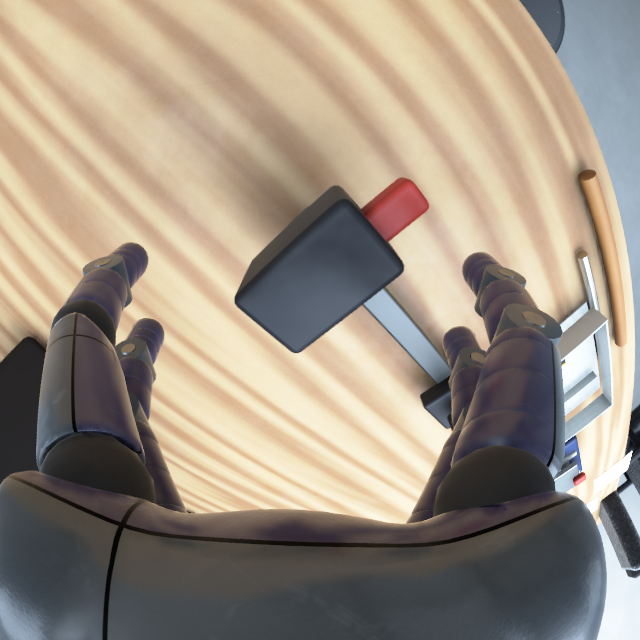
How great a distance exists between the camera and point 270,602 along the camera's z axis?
0.063ft

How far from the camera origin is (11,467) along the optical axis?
190 millimetres

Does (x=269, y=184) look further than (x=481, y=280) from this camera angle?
Yes

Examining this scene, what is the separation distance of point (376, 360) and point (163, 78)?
0.34m

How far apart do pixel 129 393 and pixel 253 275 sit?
84mm

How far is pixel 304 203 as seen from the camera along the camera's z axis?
0.794 feet

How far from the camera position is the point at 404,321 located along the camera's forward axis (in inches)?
10.71

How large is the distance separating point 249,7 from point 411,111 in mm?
155

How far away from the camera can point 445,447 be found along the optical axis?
0.10m

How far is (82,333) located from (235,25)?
0.815ft

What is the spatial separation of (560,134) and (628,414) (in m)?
0.67

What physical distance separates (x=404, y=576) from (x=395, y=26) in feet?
0.96

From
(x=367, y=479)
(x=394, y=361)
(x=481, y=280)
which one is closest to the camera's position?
(x=481, y=280)

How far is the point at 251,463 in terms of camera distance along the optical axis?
0.43 m

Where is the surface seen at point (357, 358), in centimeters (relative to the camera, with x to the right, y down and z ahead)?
(3.9, 4.0, 32.5)

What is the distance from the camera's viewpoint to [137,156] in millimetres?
211

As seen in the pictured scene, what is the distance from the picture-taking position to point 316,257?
147 millimetres

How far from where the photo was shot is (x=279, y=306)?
0.16 metres

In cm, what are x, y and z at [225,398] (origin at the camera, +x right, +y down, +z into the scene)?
(-11.2, 9.3, 35.4)

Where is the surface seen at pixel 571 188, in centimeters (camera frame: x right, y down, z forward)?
(25.2, -13.2, 22.6)

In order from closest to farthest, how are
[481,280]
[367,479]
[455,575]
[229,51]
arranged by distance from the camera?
[455,575]
[481,280]
[229,51]
[367,479]

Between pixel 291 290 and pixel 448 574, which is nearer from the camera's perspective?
pixel 448 574

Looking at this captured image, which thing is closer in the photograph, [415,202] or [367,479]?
[415,202]
